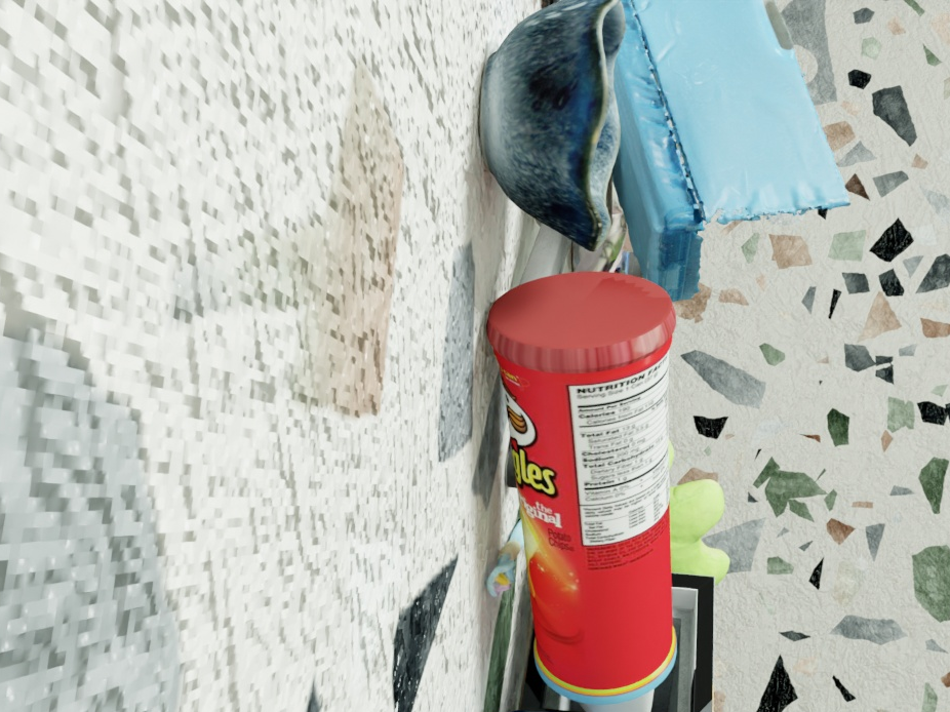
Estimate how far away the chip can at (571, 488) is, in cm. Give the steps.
Edges: (582, 273), (582, 701)
Actual size parallel to the image plane ≈ 21.9 cm
Size in pixels = 701 - 273 = 428 px
Focal length ≈ 940 px
Depth = focal length * actual size / size in pixels = 940 * 21.9 / 428 = 48.1 cm
